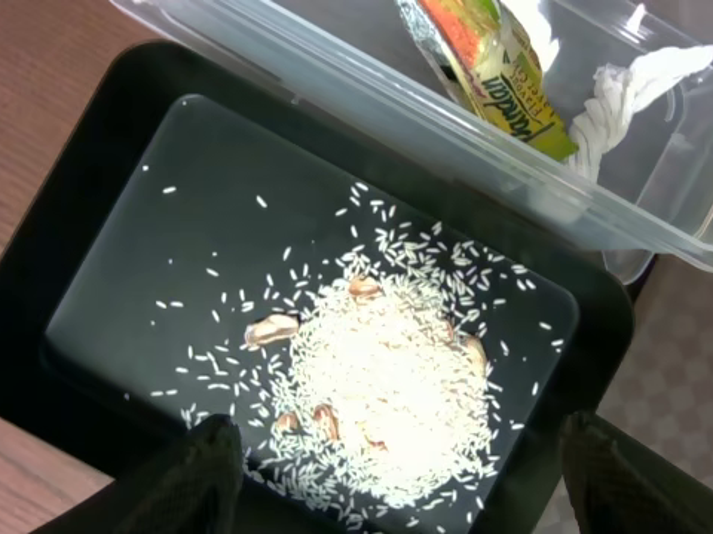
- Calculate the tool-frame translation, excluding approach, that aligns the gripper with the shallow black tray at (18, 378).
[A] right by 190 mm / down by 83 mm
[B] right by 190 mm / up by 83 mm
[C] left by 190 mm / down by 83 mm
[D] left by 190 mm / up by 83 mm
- [C] left by 190 mm / down by 83 mm
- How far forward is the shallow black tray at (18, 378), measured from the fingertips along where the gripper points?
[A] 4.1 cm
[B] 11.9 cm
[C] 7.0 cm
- [B] 11.9 cm
